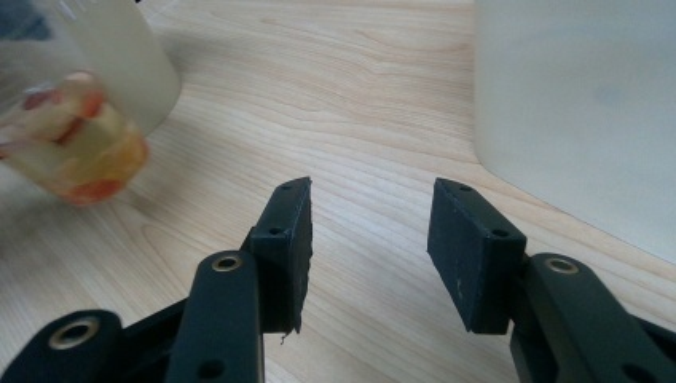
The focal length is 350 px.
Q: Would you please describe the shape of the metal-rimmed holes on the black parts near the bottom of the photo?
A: The metal-rimmed holes are round.
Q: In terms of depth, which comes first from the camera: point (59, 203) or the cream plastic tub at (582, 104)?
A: the cream plastic tub at (582, 104)
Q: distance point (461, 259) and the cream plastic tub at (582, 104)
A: 0.080 meters
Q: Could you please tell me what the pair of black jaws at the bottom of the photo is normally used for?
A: They are normally used for gripping and holding objects.
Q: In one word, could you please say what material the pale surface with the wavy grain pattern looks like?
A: Wood
